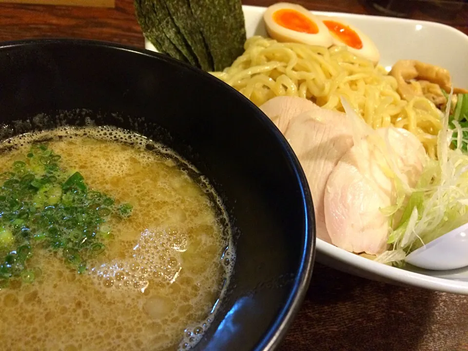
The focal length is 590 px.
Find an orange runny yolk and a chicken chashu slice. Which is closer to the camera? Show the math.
Orange runny yolk: pixel (295, 21), depth ~ 43.8 cm
Chicken chashu slice: pixel (313, 143), depth ~ 34.9 cm
Compare the depths: 34.9 < 43.8
Answer: chicken chashu slice
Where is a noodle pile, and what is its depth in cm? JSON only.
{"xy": [330, 85], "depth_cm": 39.6}
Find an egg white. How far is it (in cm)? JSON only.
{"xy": [294, 34], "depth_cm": 42.5}
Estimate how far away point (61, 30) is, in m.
0.415
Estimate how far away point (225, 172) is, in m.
0.305
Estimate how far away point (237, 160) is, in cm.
29.6
